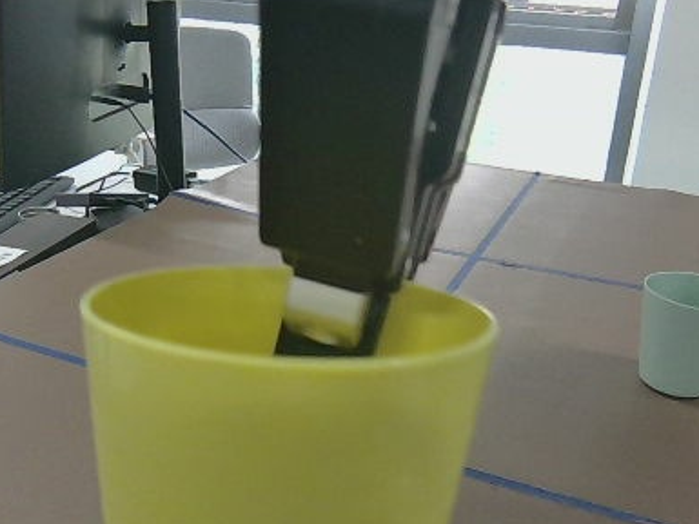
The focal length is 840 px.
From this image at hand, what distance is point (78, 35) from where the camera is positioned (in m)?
0.961

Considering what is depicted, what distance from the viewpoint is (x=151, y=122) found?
117.2cm

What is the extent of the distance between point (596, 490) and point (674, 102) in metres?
1.618

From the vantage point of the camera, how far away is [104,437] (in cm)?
20.7

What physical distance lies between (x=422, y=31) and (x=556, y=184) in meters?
1.092

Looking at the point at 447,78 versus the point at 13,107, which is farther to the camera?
the point at 13,107

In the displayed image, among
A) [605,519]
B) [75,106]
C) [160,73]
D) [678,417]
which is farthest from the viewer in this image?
[160,73]

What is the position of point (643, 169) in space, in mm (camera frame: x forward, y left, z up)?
(2054, -697, 219)

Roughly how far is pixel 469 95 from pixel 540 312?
0.623 meters

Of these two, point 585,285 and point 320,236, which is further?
point 585,285

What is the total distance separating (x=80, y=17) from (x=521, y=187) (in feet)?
2.064

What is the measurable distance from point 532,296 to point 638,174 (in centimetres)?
133.2

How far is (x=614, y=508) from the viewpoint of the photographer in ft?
1.801

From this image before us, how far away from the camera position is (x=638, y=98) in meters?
2.108

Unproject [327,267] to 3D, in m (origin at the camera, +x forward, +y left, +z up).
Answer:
(0.215, 0.006, -0.001)

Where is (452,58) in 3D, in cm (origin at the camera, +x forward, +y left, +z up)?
(21.8, -2.6, 5.2)

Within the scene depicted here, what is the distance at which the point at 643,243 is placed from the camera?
102.1cm

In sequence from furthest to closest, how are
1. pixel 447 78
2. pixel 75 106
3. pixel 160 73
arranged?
1. pixel 160 73
2. pixel 75 106
3. pixel 447 78

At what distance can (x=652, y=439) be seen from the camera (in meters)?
0.627

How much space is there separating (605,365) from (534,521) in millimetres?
236

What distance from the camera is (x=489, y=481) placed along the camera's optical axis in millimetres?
568

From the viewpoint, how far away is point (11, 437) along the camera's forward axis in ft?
1.876

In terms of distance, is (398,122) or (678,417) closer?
(398,122)
